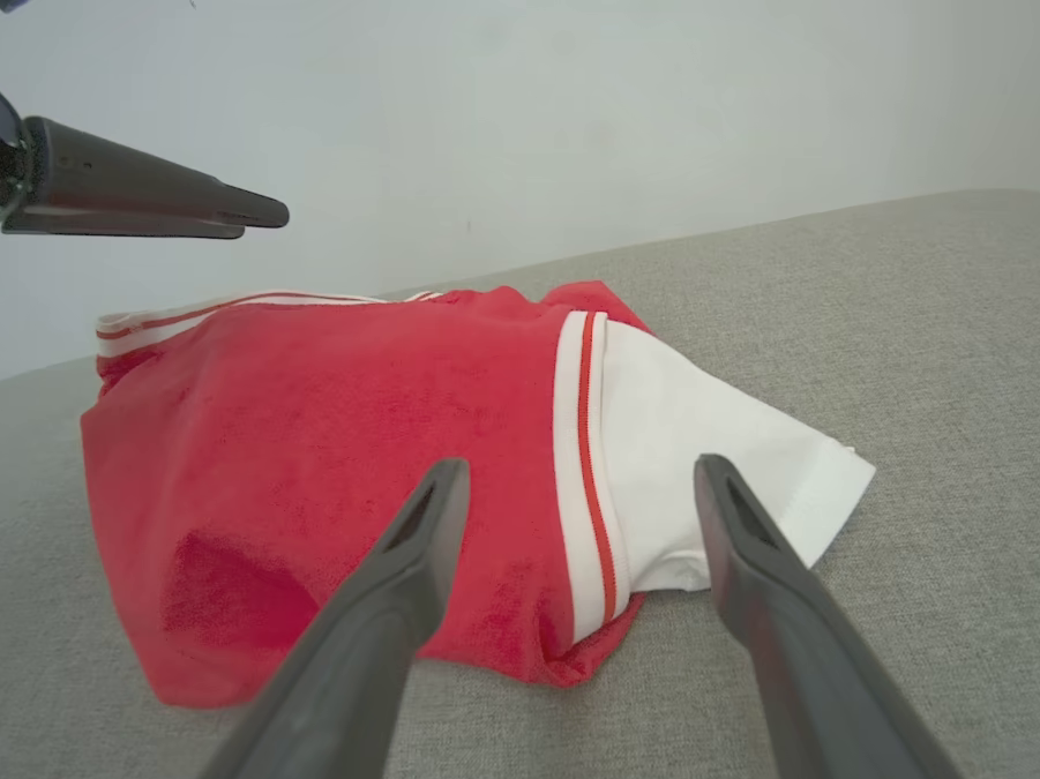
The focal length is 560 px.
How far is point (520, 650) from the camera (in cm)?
16.6
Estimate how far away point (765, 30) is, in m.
0.519
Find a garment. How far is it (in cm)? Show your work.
Position in the image: (320, 436)
Endpoints: (91, 507), (866, 464)
Span in pixels = √((866 − 91)² + (507 − 464)²) = 776 px
Real span ≈ 28.6 cm
Depth = focal length × real span / span in pixels = 560 × 28.6 / 776 = 20.6 cm
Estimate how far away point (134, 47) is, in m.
0.511
